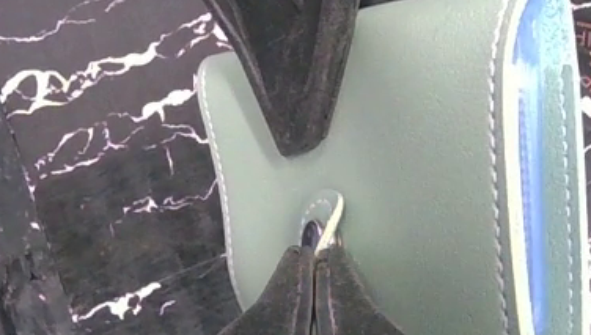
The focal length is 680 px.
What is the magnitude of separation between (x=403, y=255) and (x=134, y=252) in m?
0.235

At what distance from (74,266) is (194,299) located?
0.209 feet

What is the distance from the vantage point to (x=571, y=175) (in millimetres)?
123

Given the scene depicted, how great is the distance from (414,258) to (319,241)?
0.92 inches

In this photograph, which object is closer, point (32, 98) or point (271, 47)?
point (271, 47)

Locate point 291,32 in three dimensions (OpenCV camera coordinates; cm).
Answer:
(-0.1, -3.1, 15.6)

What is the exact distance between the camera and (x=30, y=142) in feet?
1.229

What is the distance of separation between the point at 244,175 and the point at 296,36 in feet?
0.147

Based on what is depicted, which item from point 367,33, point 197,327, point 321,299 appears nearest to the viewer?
point 321,299

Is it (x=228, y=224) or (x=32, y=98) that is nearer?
(x=228, y=224)

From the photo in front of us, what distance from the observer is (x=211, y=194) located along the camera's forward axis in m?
0.365

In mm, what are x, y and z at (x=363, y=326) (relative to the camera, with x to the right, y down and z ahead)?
(10, 23, 97)

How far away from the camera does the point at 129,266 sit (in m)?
0.350

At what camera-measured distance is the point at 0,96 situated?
38.5 centimetres

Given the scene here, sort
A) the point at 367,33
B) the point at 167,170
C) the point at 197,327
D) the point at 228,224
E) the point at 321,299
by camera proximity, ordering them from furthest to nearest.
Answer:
1. the point at 167,170
2. the point at 197,327
3. the point at 228,224
4. the point at 367,33
5. the point at 321,299

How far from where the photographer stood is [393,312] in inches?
5.86

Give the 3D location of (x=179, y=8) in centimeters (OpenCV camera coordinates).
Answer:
(-6.8, -9.4, 40.6)

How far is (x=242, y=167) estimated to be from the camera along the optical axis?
0.184m

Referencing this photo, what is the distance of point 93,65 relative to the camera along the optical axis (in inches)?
15.44

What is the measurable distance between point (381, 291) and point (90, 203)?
0.807 feet

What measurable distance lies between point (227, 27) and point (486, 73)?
69mm

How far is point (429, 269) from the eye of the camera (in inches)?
5.47
